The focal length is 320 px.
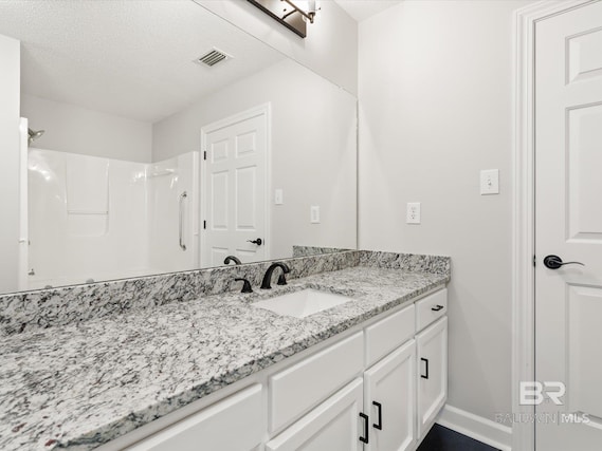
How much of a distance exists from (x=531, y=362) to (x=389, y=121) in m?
1.46

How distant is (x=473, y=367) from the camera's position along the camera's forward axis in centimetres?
169

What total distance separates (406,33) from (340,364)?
190 cm

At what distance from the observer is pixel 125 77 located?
3.39 ft

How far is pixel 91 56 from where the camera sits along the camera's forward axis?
3.11ft

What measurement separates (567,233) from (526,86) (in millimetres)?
708

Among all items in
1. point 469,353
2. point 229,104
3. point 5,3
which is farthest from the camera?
point 469,353

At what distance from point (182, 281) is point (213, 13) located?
3.55ft

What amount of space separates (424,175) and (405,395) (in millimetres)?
1146

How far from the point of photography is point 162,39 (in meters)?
1.11

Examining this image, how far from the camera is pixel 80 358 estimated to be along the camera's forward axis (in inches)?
25.9

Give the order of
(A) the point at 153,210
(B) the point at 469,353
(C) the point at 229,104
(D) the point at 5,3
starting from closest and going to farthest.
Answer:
(D) the point at 5,3
(A) the point at 153,210
(C) the point at 229,104
(B) the point at 469,353

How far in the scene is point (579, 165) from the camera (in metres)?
1.42

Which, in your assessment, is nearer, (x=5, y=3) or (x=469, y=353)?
(x=5, y=3)

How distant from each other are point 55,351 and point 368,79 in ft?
6.88

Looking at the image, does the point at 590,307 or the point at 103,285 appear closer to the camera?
the point at 103,285

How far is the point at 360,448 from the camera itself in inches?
40.8

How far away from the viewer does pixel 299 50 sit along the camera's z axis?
5.66ft

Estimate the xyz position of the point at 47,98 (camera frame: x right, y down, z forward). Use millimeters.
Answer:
(-722, -361, 862)

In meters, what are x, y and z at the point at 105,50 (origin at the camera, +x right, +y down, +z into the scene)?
(-0.62, -0.56, 0.97)

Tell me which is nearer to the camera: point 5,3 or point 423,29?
point 5,3

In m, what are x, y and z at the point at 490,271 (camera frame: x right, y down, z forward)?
(0.95, 0.24, 1.64)

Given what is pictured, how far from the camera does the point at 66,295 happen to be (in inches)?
34.3
